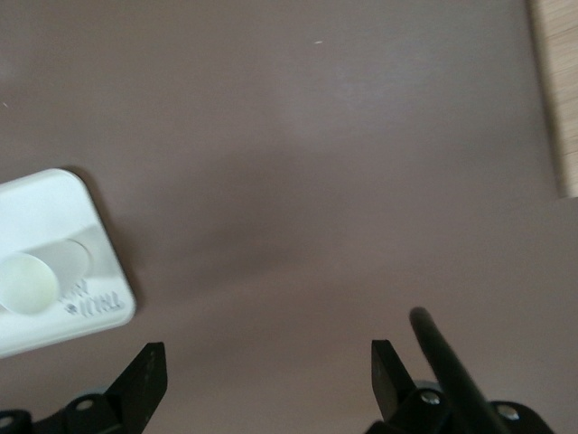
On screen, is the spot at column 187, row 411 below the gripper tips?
Yes.

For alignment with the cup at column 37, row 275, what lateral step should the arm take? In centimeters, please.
Should be 26.2 cm left.

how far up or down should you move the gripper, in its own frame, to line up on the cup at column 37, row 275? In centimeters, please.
It's 2.6 cm down in the gripper's frame.

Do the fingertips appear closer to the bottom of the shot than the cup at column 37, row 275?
Yes.

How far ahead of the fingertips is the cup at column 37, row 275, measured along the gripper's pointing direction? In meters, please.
0.212 m in the pointing direction.

